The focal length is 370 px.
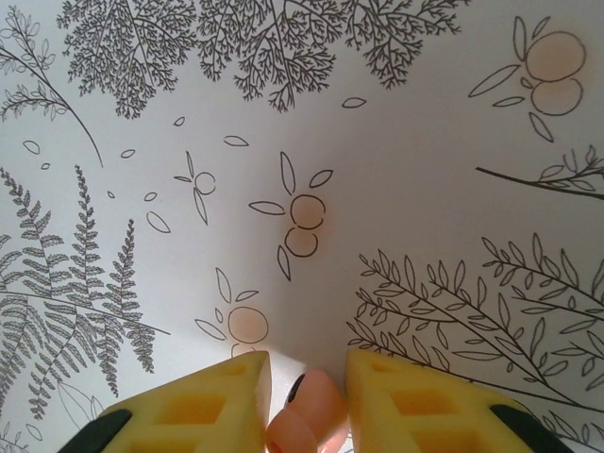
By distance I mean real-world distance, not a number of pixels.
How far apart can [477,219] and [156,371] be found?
10.5 cm

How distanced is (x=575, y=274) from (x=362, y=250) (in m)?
0.045

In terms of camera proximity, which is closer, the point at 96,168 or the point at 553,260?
the point at 553,260

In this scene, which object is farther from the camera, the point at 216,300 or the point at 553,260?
the point at 216,300

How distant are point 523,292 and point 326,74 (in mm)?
67

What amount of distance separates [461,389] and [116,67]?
125 millimetres

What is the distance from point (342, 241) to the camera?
92mm

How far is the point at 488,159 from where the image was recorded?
0.259 feet

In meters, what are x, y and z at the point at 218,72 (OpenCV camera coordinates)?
(-0.023, -0.042, 0.100)

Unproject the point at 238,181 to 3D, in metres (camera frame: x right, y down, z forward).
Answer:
(-0.018, -0.012, 0.101)

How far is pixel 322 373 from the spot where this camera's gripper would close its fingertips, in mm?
5

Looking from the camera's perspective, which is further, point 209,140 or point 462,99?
point 209,140

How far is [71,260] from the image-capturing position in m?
0.127

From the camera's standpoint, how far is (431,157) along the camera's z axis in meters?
0.083

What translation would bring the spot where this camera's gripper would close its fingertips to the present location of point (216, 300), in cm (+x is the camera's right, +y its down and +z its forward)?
(-2.7, -1.4, 1.4)

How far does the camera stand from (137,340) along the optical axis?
0.120m

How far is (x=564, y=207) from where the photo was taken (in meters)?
0.075

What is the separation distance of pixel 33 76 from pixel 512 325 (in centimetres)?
16.3

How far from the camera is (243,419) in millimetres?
61

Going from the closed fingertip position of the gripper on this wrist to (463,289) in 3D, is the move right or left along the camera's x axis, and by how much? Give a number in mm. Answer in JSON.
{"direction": "right", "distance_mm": 35}

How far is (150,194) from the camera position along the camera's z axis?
0.112 meters

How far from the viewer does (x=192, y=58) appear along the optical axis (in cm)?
10.2

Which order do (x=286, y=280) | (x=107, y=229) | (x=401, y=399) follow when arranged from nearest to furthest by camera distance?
1. (x=401, y=399)
2. (x=286, y=280)
3. (x=107, y=229)

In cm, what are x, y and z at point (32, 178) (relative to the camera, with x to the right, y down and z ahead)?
(-9.7, -1.7, 13.0)

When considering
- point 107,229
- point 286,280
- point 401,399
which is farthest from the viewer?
point 107,229

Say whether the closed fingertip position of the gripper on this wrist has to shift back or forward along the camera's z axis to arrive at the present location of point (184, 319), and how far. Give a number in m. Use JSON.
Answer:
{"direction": "forward", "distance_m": 0.019}
